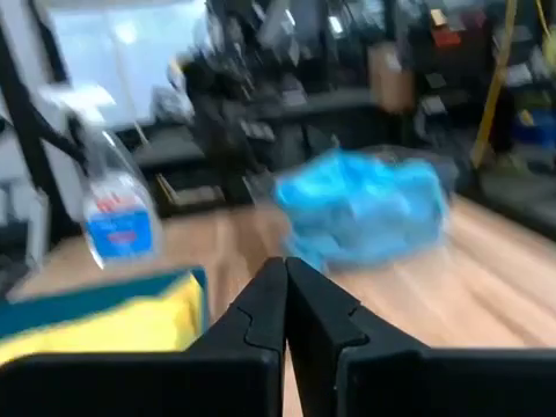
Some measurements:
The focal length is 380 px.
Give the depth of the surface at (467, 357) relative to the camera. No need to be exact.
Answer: Around 4 cm.
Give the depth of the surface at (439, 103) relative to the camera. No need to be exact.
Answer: Around 257 cm.
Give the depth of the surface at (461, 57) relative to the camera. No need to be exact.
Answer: Around 248 cm.
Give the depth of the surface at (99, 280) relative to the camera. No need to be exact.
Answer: Around 55 cm.
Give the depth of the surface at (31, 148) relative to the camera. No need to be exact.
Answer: Around 68 cm.
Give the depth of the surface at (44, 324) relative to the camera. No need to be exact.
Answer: Around 39 cm.
